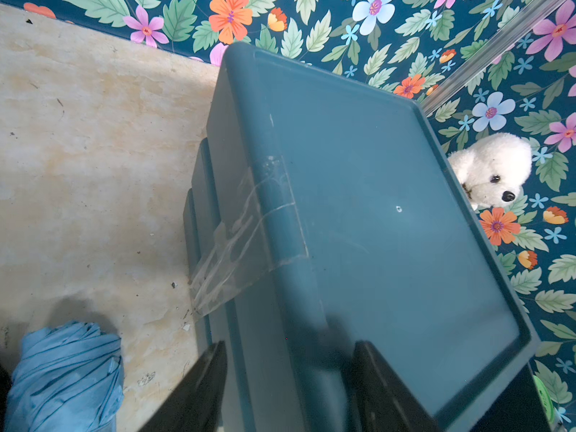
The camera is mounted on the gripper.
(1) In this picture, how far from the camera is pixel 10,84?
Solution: Looks like 0.287 meters.
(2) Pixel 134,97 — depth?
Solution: Its depth is about 0.353 meters.
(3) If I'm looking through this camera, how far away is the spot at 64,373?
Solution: 0.178 meters, roughly.
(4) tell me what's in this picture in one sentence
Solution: a gripper is near a large blue plastic box-like object with clear tape on its side, with a white plush toy, a bundle of blue fabric and a floral-patterned backdrop around it.
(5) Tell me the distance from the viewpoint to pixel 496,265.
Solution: That's 0.171 meters.
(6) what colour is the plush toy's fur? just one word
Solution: white
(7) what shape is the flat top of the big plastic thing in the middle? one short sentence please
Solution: it's a rectangle with rounded corners.
